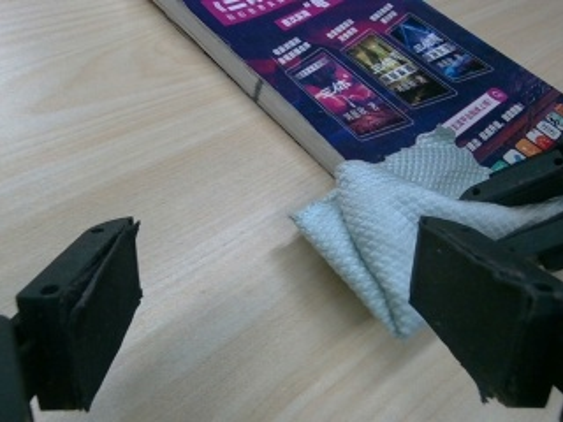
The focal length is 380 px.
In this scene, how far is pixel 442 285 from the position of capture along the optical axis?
8.3cm

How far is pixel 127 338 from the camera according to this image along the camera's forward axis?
12.4 cm

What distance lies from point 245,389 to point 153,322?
0.038 meters

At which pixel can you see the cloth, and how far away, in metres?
[375,229], 0.131 metres

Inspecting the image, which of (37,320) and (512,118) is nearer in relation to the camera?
(37,320)

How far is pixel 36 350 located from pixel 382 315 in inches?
3.99

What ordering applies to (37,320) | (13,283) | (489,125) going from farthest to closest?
(489,125) > (13,283) > (37,320)

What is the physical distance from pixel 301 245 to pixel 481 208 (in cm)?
6.7

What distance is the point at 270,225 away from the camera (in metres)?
0.163

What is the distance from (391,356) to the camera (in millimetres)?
145

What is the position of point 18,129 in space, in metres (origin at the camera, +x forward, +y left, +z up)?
(0.156, 0.115, 0.036)

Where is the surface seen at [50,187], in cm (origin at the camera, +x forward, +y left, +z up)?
(14.6, 9.3, 1.0)

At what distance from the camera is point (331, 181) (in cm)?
18.5

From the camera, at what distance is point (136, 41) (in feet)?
0.673

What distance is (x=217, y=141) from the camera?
0.594 ft

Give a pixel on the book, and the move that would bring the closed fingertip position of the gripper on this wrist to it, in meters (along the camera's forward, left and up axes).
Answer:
(366, 71), offset (0.112, -0.050, 0.088)

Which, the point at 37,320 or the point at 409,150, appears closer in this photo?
the point at 37,320

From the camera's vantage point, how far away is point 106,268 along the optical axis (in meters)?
0.072

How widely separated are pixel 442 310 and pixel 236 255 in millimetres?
85
